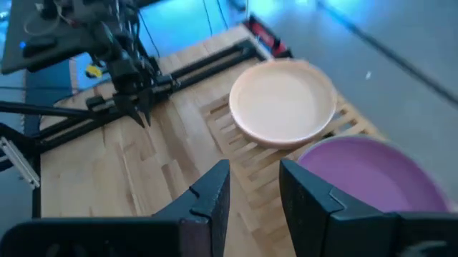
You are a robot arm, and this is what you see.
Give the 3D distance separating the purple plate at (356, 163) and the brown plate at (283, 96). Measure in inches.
6.8 inches.
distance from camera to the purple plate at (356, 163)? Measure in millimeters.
343 millimeters.
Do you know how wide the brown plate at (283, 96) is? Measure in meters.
0.183 meters.
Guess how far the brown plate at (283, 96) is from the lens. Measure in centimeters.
43.7 centimeters.
